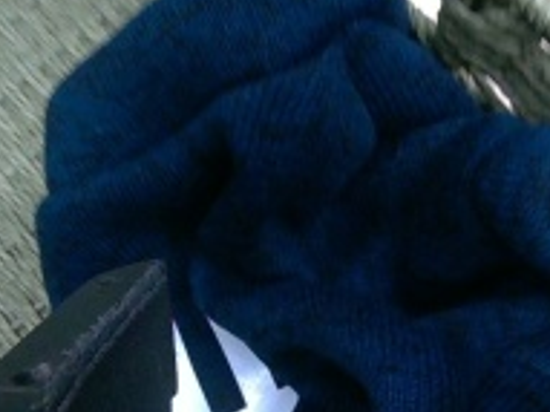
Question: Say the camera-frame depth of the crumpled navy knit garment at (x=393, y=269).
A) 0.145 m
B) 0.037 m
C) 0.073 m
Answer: A) 0.145 m

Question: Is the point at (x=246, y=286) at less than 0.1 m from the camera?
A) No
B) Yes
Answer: A) No

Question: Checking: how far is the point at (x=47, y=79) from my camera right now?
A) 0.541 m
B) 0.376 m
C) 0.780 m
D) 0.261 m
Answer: D) 0.261 m

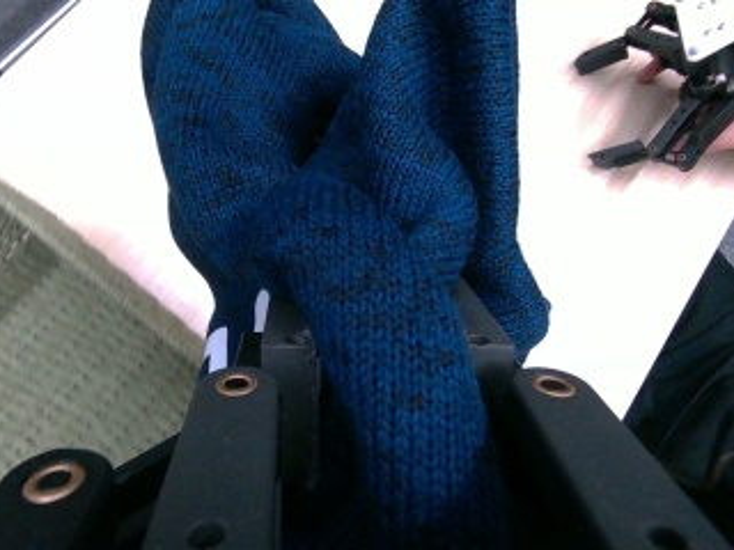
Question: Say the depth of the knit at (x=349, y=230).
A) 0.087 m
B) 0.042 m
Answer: A) 0.087 m

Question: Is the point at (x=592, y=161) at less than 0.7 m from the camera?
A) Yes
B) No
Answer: A) Yes

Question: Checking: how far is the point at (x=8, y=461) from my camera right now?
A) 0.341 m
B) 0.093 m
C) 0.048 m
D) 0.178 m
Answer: A) 0.341 m

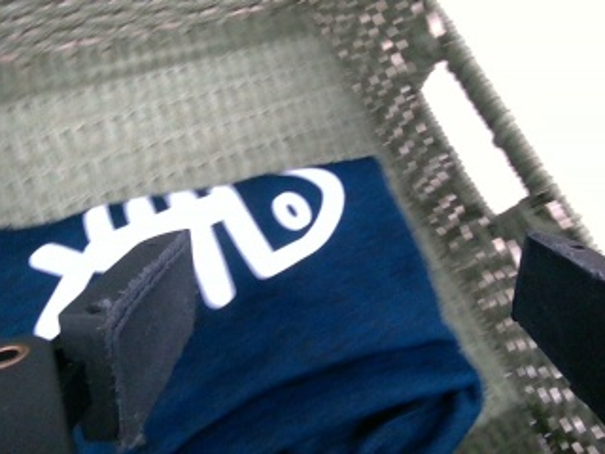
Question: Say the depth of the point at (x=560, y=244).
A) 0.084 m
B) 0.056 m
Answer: A) 0.084 m

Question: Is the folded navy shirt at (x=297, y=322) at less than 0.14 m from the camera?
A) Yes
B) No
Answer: B) No

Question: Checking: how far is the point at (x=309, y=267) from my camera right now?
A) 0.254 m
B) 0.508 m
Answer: A) 0.254 m

